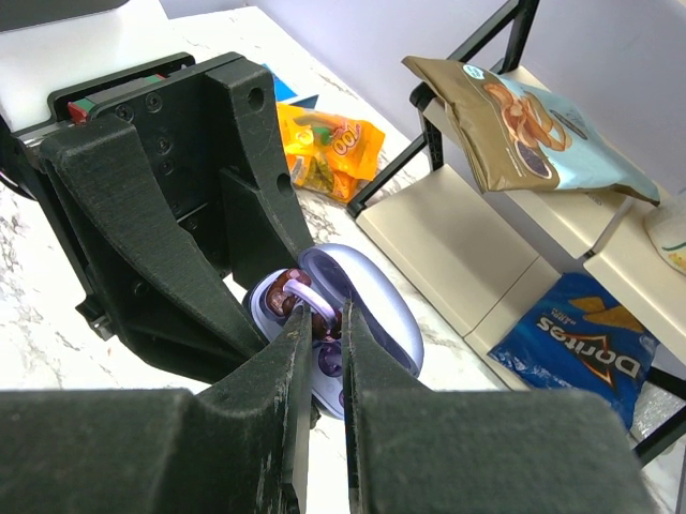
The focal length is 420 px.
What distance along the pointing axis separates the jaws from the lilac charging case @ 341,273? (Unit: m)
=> The lilac charging case @ 341,273: 0.010 metres.
